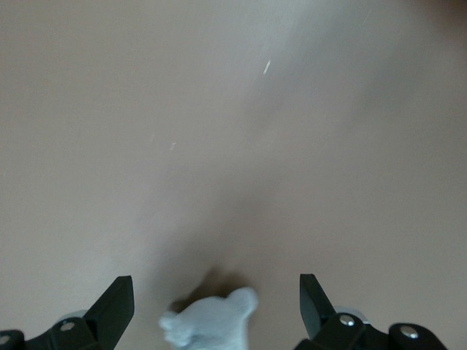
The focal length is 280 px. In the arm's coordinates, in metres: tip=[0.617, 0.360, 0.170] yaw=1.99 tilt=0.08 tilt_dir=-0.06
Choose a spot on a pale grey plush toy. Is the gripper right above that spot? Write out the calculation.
Pale grey plush toy: at (213, 324)
Spot straight below the gripper: (229, 201)
Offset right in the picture: about -0.019 m
Offset up in the picture: about -0.132 m
Picture right, in the arm's axes = (cos(yaw), sin(yaw)) = (cos(1.99), sin(1.99)) = (-0.407, 0.913)
Picture up, in the arm's axes = (-sin(yaw), cos(yaw)) = (-0.913, -0.407)
Move = offset right * picture right + offset up * picture up = -0.019 * (-0.407, 0.913) + (-0.132) * (-0.913, -0.407) = (0.128, 0.036) m
Goal = tip + move = (0.617, 0.360) + (0.128, 0.036) = (0.745, 0.396) m
Length of the move = sqrt(0.128^2 + 0.036^2) = 0.133 m
Lined up (within 0.02 m)? 0.133 >= 0.02, so no
